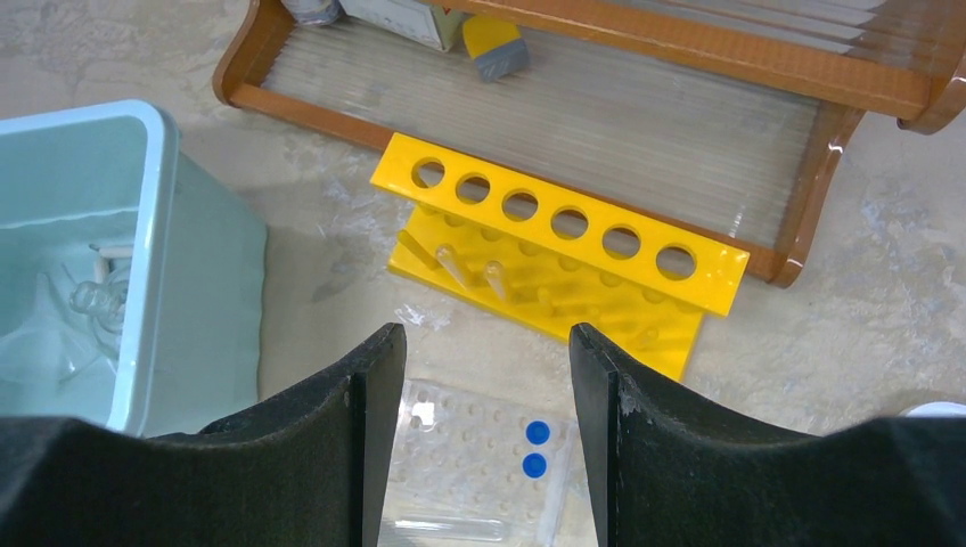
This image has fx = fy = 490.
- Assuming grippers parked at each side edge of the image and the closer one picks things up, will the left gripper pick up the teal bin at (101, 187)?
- yes
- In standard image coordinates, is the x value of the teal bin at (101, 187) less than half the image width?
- yes
